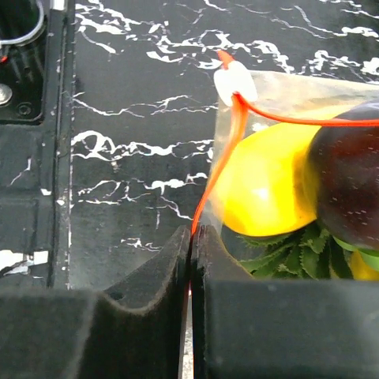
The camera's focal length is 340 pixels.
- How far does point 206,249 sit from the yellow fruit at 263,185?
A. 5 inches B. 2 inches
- B
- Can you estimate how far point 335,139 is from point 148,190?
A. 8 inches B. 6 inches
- A
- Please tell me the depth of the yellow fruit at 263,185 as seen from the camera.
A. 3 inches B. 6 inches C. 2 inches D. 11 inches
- B
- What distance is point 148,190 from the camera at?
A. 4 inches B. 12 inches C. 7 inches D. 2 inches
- B
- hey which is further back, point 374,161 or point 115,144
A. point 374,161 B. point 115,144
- B
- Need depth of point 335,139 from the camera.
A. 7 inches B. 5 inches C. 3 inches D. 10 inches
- B
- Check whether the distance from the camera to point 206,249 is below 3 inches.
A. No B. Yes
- A
